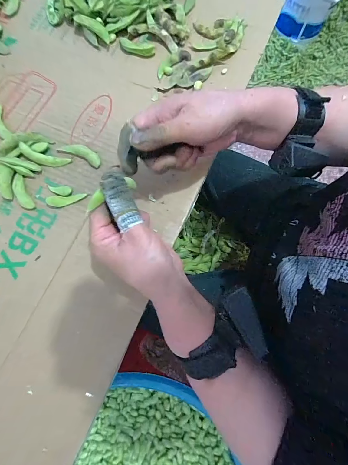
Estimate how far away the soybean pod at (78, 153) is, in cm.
31.8
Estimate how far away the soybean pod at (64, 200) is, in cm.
30.3
